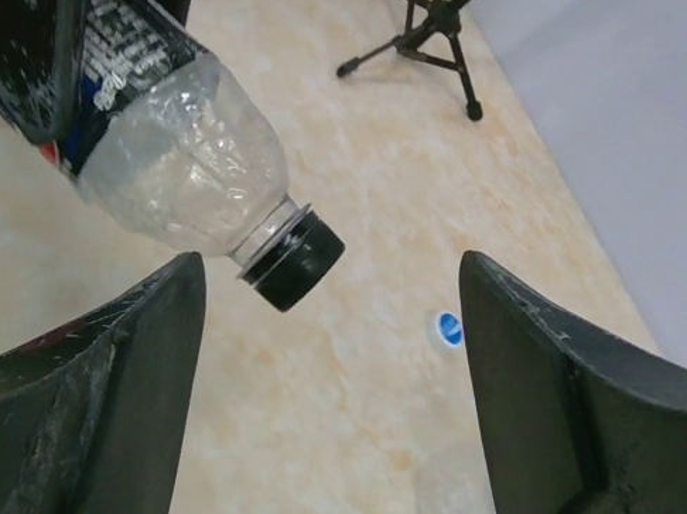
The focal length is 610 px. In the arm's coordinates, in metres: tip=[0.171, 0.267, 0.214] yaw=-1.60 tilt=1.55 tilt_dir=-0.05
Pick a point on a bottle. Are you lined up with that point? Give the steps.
Bottle: pixel (171, 158)
Going straight down, the gripper lands at: (58, 450)
Error right in the image ≈ -0.037 m (measured in the arm's xy plane; from this camera angle, the point appears right of the landing spot)
Error up in the image ≈ 0.031 m
Image right, in the arm's axes = (cos(yaw), sin(yaw)) = (cos(-1.60), sin(-1.60)) = (-0.029, -1.000)
Image up, in the arm's axes = (-sin(yaw), cos(yaw)) = (1.000, -0.029)
Move = error right × image right + error up × image up = -0.037 × (-0.029, -1.000) + 0.031 × (1.000, -0.029) = (0.032, 0.036) m
Goal = tip + move = (0.171, 0.267) + (0.032, 0.036) = (0.203, 0.303) m
Distance to move = √(0.032² + 0.036²) = 0.048 m
Lined up (within 0.02 m)? 0.048 ≥ 0.02, so no
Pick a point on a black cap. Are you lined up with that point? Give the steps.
Black cap: pixel (293, 264)
Going straight down, the gripper lands at: (58, 450)
Error right in the image ≈ 0.005 m
Error up in the image ≈ 0.014 m
Image right, in the arm's axes = (cos(yaw), sin(yaw)) = (cos(-1.60), sin(-1.60)) = (-0.029, -1.000)
Image up, in the arm's axes = (-sin(yaw), cos(yaw)) = (1.000, -0.029)
Move = error right × image right + error up × image up = 0.005 × (-0.029, -1.000) + 0.014 × (1.000, -0.029) = (0.014, -0.005) m
Goal = tip + move = (0.171, 0.267) + (0.014, -0.005) = (0.185, 0.262) m
Distance to move = √(0.014² + (-0.005)²) = 0.015 m
Lined up (within 0.02 m)? 0.015 < 0.02, so yes
